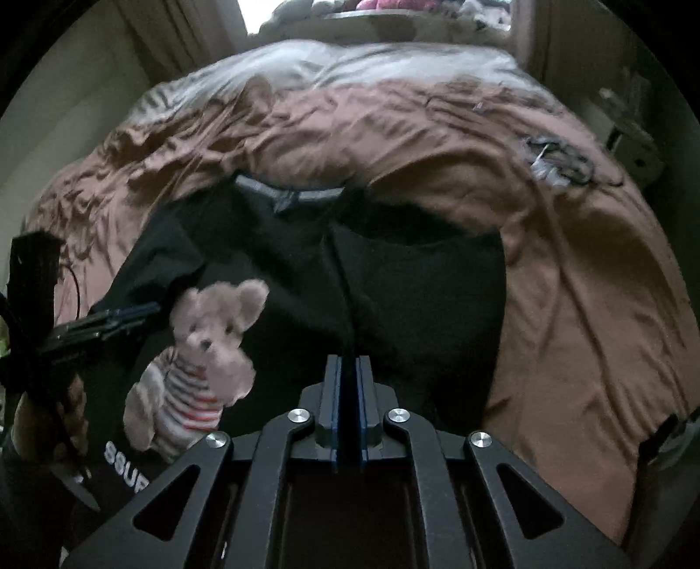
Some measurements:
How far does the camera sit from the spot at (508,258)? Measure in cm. about 25.1 centimetres
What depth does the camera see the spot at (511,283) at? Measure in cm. about 24.4 centimetres
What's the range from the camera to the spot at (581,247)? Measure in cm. about 23.8 centimetres
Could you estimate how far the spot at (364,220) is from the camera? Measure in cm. about 29.3 centimetres
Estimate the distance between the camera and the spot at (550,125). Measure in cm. about 32.9 centimetres
